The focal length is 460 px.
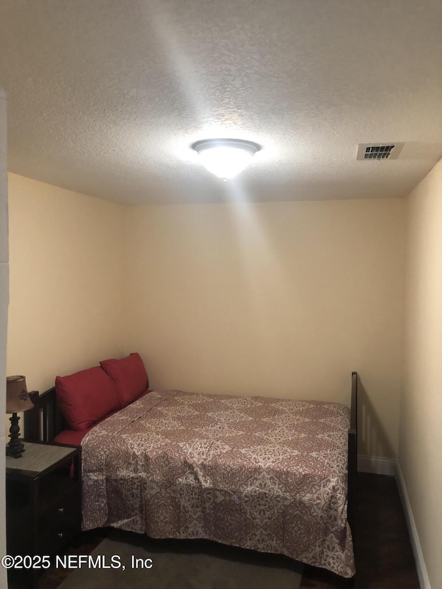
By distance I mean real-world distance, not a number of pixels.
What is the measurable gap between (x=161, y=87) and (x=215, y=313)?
2.82m

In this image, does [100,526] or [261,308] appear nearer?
[100,526]

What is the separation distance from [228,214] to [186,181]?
1048 millimetres

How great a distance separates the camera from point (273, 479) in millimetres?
2592

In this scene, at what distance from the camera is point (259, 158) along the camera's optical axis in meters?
2.47

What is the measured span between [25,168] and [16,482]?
6.03ft

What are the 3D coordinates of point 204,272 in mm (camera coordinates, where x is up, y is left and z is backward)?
(203, 149, -4195)

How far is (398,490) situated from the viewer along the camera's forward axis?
140 inches

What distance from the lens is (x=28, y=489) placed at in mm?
2434

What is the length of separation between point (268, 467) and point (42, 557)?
1315 mm

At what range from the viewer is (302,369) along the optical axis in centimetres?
401

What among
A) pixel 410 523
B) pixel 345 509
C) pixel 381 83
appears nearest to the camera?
pixel 381 83

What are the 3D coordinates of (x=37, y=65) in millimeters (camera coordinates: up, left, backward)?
(680, 545, -1361)

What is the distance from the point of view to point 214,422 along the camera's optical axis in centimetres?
333

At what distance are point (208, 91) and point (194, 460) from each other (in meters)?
2.09

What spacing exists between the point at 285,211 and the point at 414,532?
8.38 feet

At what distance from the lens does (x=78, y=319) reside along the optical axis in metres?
3.68

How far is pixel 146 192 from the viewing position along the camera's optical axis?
3.61m

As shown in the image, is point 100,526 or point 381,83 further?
point 100,526

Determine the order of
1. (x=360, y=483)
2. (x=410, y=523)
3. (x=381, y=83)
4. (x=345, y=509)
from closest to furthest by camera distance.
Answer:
(x=381, y=83), (x=345, y=509), (x=410, y=523), (x=360, y=483)

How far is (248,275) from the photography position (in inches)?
161

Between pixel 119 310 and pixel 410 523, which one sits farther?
pixel 119 310

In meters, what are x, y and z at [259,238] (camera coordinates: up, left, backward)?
(0.50, -0.34, -4.06)
